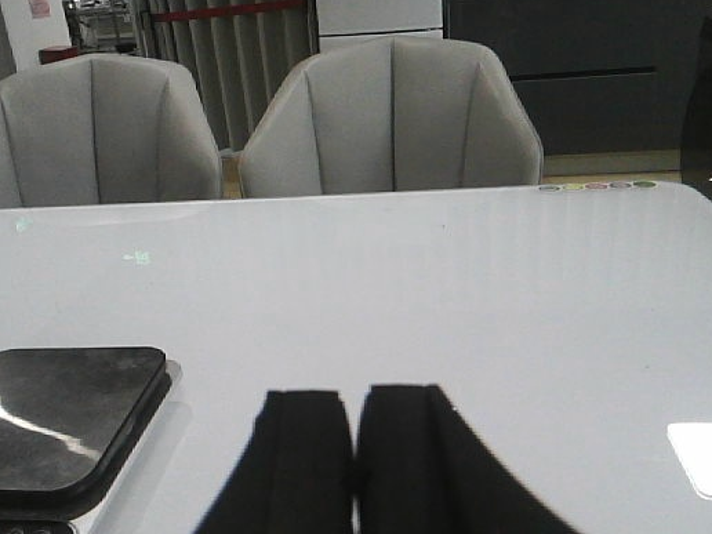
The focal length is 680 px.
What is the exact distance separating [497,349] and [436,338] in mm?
48

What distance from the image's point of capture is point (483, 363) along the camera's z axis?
0.498 m

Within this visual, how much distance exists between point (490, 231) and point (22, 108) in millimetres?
869

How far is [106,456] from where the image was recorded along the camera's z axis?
370 millimetres

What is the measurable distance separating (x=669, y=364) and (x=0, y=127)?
3.620 feet

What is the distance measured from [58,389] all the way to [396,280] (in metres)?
0.316

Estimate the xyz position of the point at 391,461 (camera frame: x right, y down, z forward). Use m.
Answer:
(0.005, 0.030, 0.105)

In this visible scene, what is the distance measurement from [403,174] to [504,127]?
0.656 feet

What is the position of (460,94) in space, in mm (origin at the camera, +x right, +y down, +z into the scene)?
(168, -279, 1100)

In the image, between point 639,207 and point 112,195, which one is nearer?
point 639,207

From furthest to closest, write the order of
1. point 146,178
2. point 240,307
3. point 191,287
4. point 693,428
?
point 146,178 > point 191,287 > point 240,307 > point 693,428

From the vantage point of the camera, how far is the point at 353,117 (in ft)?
3.777

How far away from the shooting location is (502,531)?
0.273 ft

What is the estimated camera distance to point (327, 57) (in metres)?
1.155

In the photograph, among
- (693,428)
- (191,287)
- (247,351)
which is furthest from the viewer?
(191,287)

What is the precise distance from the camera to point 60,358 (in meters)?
0.467

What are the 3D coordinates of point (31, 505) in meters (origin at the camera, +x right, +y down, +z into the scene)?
(-0.166, 0.122, 0.349)

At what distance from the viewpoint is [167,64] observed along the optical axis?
1.192m

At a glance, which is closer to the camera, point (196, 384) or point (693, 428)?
point (693, 428)

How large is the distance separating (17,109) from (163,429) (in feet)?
3.048

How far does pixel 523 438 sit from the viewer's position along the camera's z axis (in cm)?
42.0

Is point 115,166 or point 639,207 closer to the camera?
point 639,207

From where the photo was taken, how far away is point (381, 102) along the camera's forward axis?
1.157 m
